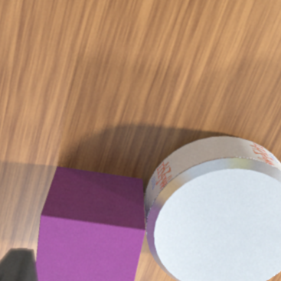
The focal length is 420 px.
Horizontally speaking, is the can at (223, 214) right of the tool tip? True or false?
True.

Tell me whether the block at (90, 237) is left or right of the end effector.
left

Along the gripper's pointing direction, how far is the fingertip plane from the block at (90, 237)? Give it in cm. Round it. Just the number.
8

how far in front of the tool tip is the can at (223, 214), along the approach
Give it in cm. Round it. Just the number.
9

